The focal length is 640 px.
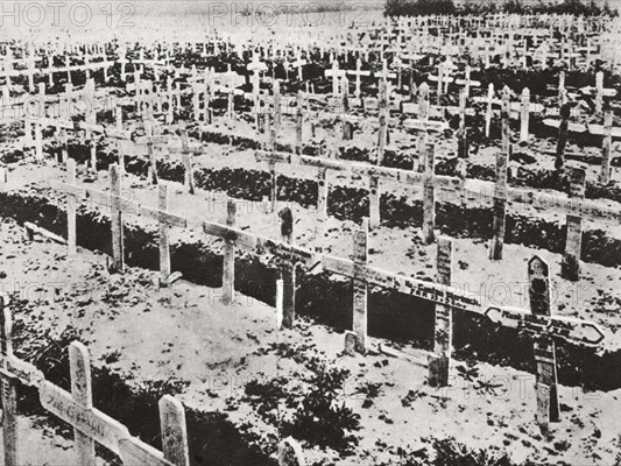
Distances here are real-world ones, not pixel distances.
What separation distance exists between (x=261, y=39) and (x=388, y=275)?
22669 millimetres

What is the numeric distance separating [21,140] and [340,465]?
13047mm

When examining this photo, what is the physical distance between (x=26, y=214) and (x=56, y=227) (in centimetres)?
94

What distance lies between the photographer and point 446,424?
5455 millimetres

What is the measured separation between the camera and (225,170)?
512 inches

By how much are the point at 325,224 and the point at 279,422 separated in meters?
4.83

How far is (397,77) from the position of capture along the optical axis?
23147 millimetres

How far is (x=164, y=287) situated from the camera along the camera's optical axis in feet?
27.5

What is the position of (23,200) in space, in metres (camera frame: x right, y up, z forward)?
(-5.21, 0.58, 11.79)

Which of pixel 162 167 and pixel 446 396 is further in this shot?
pixel 162 167

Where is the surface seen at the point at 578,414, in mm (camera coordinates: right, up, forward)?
(2327, -1573, 5539)

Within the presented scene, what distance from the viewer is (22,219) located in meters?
11.0

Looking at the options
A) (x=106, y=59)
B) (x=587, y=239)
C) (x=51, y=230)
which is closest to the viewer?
(x=587, y=239)

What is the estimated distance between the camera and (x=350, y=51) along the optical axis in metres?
27.9

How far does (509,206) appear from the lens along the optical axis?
10.5 meters

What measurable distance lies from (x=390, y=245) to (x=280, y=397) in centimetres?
383

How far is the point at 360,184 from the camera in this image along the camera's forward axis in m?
12.1

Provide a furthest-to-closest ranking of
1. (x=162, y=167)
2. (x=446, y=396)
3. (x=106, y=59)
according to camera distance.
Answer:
(x=106, y=59)
(x=162, y=167)
(x=446, y=396)

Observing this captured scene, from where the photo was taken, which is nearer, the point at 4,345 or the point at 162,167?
the point at 4,345

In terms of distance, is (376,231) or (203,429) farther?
(376,231)

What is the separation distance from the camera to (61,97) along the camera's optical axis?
700 inches

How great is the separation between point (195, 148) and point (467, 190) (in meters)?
5.09

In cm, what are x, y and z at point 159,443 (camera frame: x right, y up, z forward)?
(-129, -180, 552)
